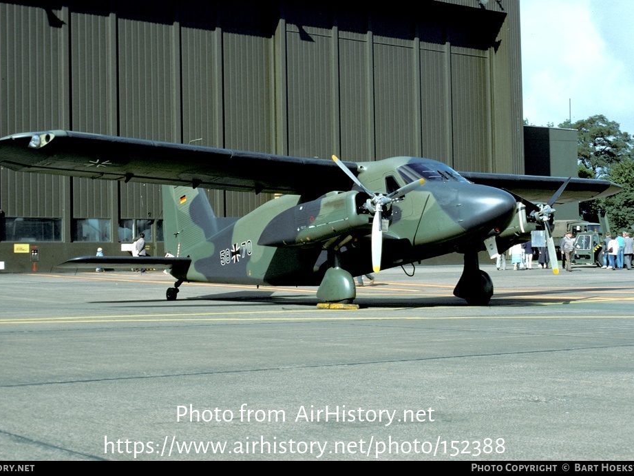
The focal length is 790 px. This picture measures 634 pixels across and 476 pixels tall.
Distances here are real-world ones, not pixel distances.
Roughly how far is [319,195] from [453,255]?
43.3 m

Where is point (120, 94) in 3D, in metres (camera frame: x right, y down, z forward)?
(-12.69, -9.28, 50.91)

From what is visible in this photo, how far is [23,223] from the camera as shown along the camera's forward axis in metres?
48.3

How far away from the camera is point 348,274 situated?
52.6 ft

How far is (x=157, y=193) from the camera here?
172ft

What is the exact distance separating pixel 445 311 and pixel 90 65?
40.6 meters

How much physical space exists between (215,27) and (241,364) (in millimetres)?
49348

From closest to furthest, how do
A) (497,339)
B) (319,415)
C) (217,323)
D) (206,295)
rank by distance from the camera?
(319,415) < (497,339) < (217,323) < (206,295)

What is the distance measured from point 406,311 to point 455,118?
49.3 metres

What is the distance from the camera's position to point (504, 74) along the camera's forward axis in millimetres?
63454

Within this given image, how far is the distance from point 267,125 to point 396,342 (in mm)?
47612

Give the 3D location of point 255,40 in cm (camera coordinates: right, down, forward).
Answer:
(-436, -1385, 5569)

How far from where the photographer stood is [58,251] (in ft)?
161

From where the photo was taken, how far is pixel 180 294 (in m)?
22.8

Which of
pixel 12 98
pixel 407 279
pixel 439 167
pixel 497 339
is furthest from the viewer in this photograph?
pixel 12 98

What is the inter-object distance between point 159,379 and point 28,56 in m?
46.2

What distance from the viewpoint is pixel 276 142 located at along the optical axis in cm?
5562

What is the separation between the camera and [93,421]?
484 cm

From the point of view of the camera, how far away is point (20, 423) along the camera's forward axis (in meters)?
4.76

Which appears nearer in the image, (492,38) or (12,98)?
(12,98)

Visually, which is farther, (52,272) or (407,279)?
(52,272)

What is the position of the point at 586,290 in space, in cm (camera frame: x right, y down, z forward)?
(765, 149, 2265)

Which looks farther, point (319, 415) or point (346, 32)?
point (346, 32)
